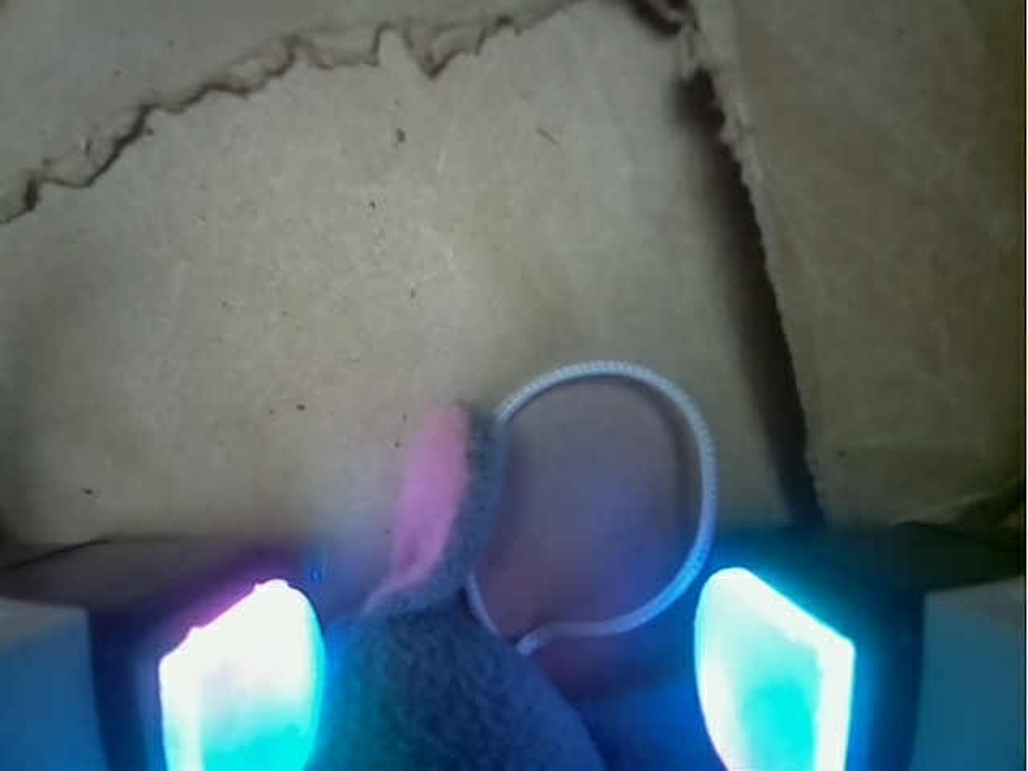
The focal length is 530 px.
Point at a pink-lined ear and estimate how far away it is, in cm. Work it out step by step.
Pixel: (437, 477)
Opposite edges: (406, 588), (454, 407)
Apparent size = sqrt((454 - 406)**2 + (588 - 407)**2) = 187 px
True size ~ 2.5 cm
Depth = focal length * true size / apparent size = 530 * 2.5 / 187 = 7.1 cm
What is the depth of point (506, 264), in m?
0.071
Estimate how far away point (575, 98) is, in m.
0.070
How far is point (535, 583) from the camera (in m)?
0.074
